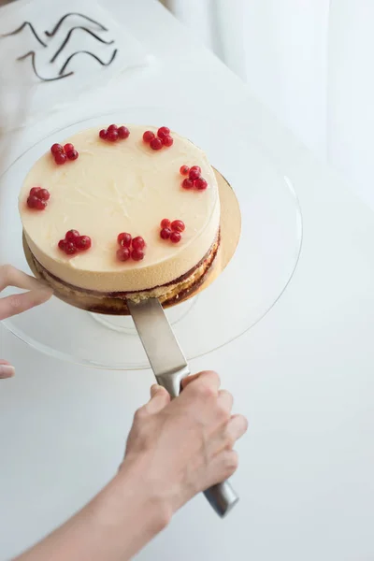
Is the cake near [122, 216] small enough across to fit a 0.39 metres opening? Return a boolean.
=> true
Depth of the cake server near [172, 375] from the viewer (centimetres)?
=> Roughly 89.2 centimetres.
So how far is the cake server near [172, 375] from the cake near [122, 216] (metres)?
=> ~0.169 metres
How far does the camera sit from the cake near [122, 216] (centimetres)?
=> Its depth is about 95.2 centimetres.
